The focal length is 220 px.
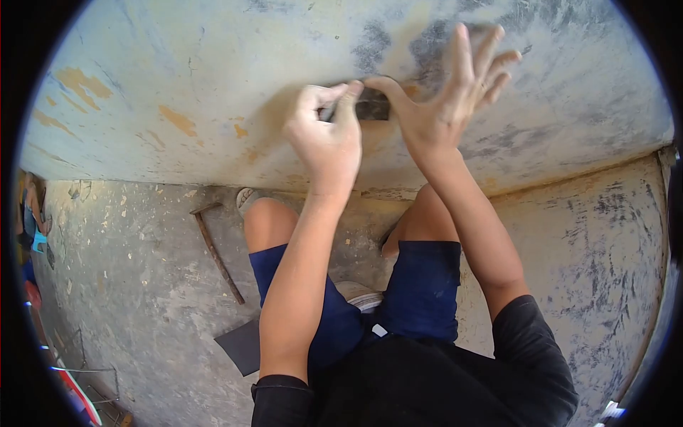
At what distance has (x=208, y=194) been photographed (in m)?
0.760

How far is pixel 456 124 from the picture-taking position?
19.3cm

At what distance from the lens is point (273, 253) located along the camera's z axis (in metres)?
0.306

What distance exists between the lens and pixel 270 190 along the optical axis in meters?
0.826

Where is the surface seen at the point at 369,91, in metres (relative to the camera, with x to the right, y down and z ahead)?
(0.024, -0.155, 0.246)

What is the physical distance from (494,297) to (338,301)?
0.294 metres

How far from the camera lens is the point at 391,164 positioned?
52.1cm

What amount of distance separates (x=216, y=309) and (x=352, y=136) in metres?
0.884

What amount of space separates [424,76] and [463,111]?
2.74 inches

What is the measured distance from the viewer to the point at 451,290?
405mm

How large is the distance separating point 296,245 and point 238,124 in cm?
24.7

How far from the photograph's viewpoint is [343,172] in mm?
232

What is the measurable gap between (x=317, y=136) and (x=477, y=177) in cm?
48.3

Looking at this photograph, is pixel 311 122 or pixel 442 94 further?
pixel 311 122

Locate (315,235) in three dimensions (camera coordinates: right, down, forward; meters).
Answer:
(-0.041, 0.024, 0.251)

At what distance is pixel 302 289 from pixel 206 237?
2.132 ft

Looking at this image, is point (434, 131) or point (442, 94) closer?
point (442, 94)

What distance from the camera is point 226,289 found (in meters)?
0.742

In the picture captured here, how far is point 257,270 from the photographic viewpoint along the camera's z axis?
1.058 ft

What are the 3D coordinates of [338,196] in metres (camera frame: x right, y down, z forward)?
(-0.013, -0.020, 0.244)
